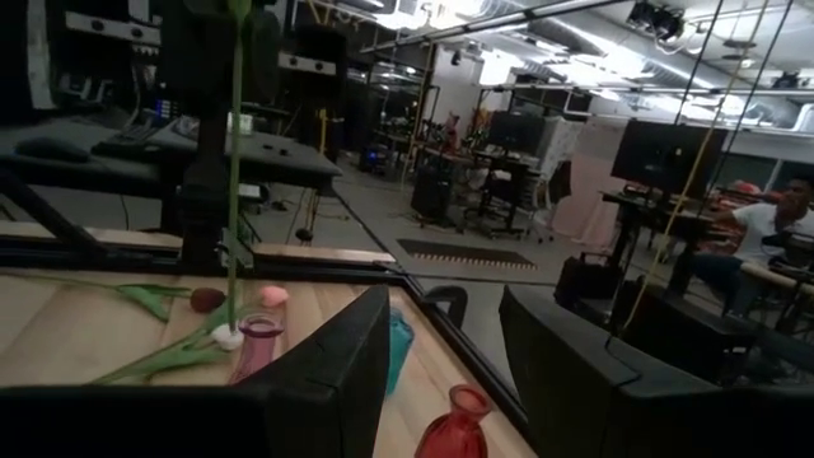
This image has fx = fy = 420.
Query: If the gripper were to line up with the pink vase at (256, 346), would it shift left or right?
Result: left
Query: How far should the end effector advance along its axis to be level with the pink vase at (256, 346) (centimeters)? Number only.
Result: 15
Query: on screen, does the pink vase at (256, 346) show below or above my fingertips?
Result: below
